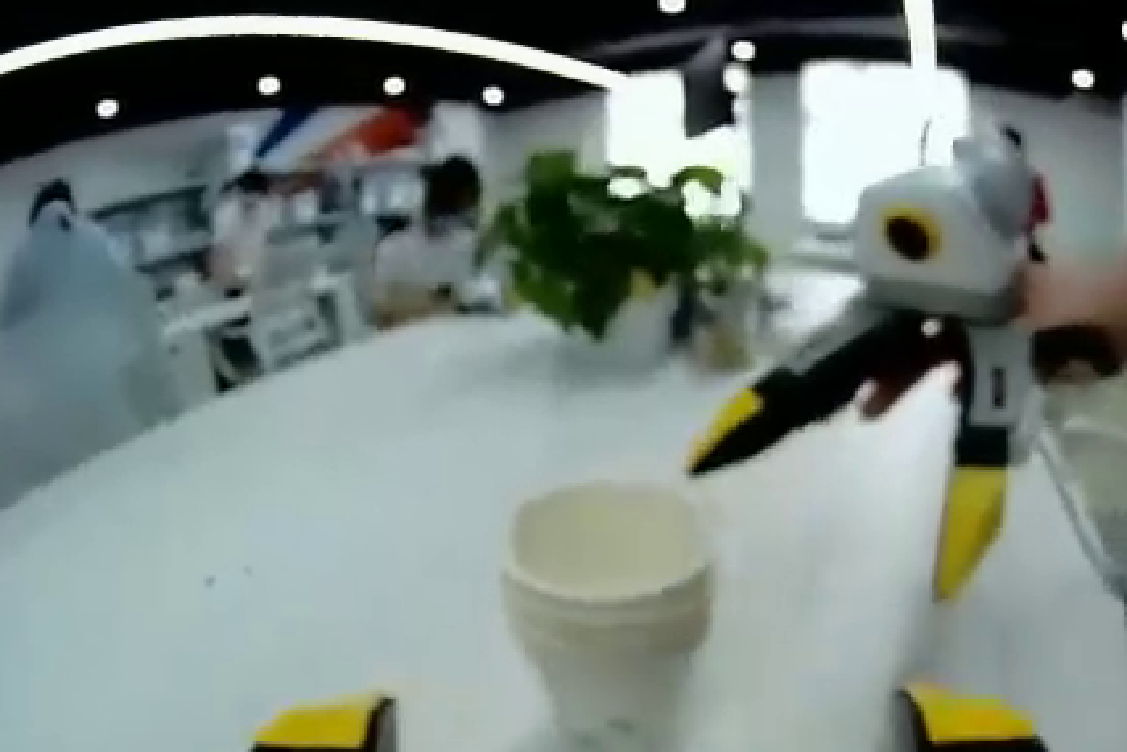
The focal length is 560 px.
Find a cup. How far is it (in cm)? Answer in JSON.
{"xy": [611, 563], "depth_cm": 21.4}
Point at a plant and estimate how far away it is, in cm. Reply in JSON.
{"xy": [587, 241], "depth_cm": 62.9}
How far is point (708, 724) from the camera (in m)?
0.24
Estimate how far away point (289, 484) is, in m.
0.48
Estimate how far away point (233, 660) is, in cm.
26.4
